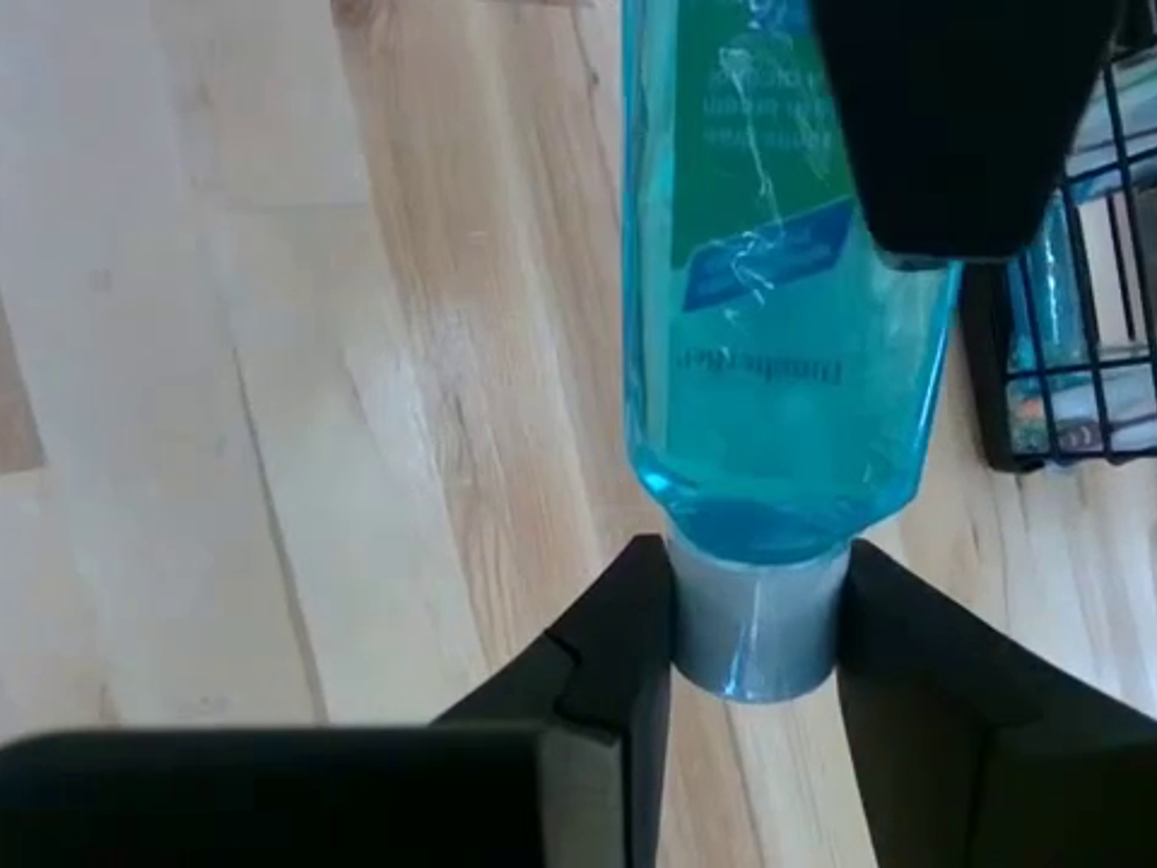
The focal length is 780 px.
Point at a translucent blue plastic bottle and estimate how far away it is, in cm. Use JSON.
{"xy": [782, 333], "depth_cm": 7.4}
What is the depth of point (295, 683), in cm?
20.5
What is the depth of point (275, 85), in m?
0.21
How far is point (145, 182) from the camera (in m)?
0.19
